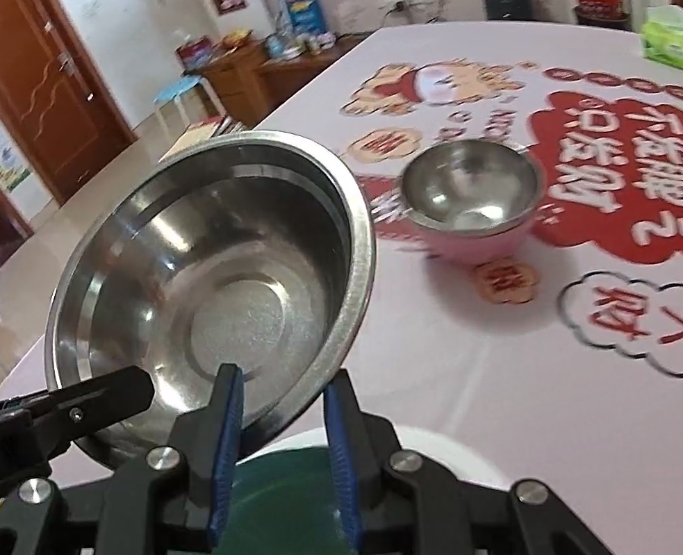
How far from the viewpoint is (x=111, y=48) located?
283.5cm

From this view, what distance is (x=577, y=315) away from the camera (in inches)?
11.32

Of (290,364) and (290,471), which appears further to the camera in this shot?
(290,471)

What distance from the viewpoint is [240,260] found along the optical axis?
7.97 inches

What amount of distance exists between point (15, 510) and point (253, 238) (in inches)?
6.37

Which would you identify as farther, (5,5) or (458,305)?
(5,5)

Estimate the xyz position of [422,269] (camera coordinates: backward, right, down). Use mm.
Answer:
(-363, 70, -6)

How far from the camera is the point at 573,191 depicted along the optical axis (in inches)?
14.76

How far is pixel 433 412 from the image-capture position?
271mm

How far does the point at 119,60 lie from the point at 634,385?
12.824 feet

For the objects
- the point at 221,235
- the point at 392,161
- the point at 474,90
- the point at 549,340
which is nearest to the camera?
the point at 221,235

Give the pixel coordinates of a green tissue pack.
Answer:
(677, 37)

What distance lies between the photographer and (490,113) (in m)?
0.513

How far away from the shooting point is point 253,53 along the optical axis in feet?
7.504

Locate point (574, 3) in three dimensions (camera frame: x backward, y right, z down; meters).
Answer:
(-1.424, 1.120, -1.215)

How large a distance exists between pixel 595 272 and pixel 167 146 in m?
3.099

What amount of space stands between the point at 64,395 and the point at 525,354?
0.278 metres

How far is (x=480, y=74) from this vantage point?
1.990 ft
